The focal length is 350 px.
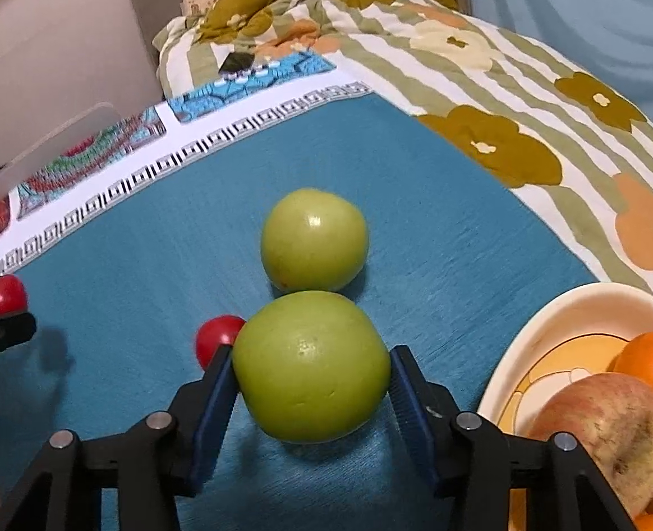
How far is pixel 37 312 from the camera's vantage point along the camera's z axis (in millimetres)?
187

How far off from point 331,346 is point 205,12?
4.060ft

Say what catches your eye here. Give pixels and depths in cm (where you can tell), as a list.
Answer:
- flowered blanket [507,69]: 71.9 cm
- reddish apple [608,431]
- green apple [311,375]: 9.6 cm
- cream bowl [563,310]: 13.8 cm

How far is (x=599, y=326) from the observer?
0.150 m

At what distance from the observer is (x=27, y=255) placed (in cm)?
21.6

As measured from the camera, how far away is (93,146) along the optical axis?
290 millimetres

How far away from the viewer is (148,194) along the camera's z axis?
9.55 inches

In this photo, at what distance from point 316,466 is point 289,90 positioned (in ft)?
1.057

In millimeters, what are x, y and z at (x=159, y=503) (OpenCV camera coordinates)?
(-29, 43, 45)

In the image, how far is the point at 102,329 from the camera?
18.0 cm

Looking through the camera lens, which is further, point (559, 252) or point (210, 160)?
point (210, 160)

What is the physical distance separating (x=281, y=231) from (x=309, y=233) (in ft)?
0.047

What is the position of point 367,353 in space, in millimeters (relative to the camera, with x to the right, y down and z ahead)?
(13, 27, 105)

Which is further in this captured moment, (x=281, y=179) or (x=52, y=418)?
(x=281, y=179)

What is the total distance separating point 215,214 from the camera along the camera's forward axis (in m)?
0.226

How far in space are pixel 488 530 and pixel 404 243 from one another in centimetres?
17.5

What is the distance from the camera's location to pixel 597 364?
0.145 metres

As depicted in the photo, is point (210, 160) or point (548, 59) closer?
point (210, 160)
